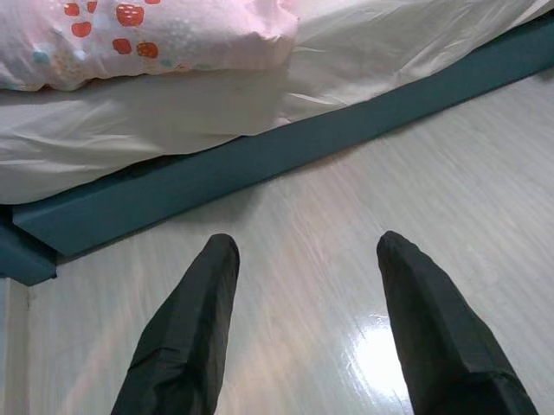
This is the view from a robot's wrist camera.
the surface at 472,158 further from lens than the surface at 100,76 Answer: yes
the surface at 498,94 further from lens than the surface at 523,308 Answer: yes
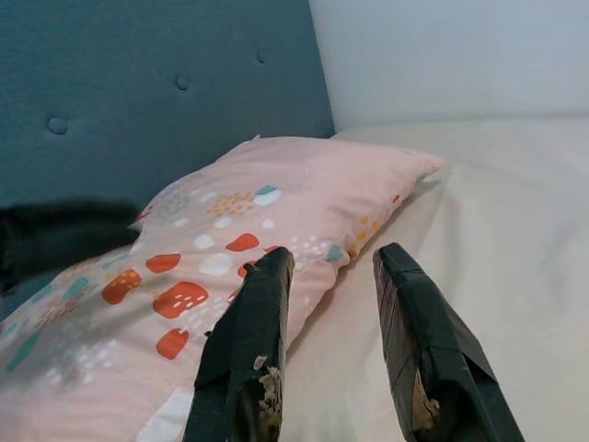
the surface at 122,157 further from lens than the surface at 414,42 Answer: no
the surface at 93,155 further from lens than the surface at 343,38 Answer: no
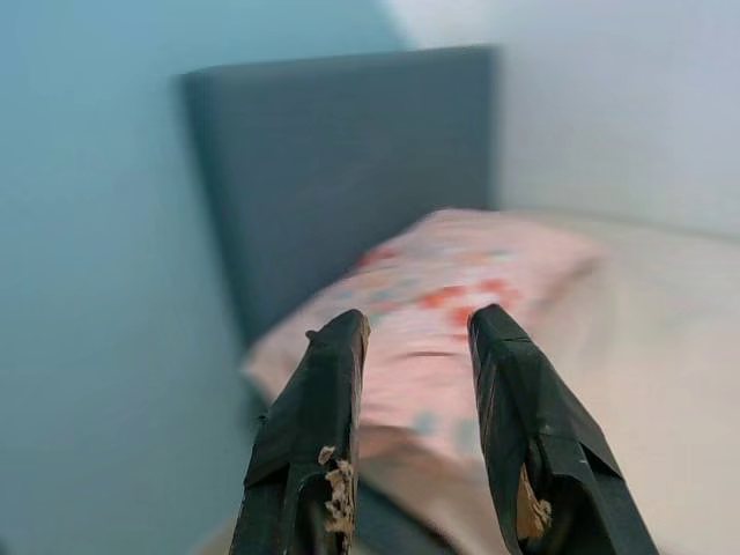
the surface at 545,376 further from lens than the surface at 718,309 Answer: no
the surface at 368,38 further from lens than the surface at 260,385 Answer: yes
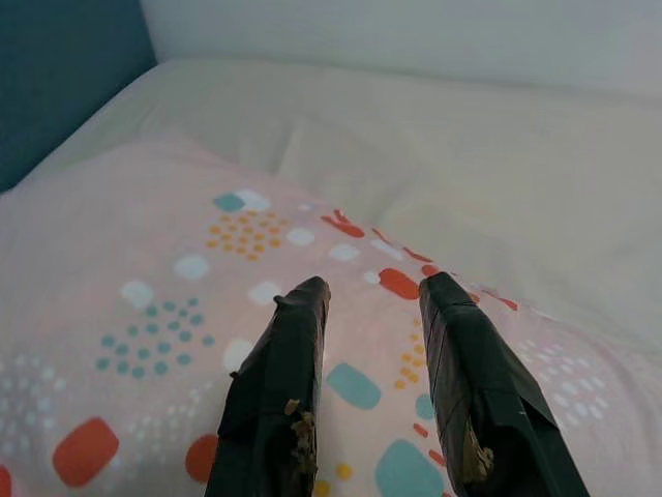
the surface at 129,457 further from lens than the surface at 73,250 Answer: no
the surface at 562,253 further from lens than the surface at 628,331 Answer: yes
